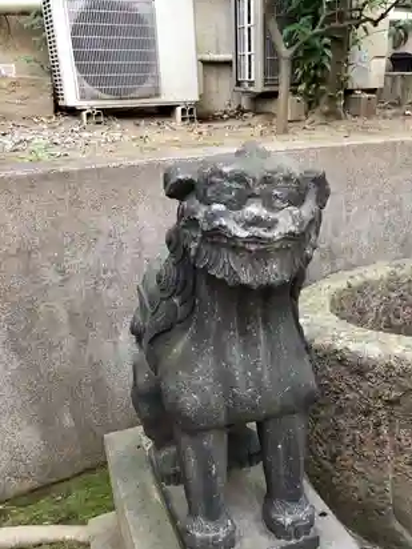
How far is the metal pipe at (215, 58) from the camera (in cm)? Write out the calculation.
Opposite edges: (197, 57), (232, 58)
Physical span ~ 19.2 cm
Span in the image = sqrt((232 - 197)**2 + (58 - 57)**2) = 35 px
Focal length ~ 560 px
Distance from the camera = focal length * physical span / span in the image = 560 * 19.2 / 35 = 307.2 cm
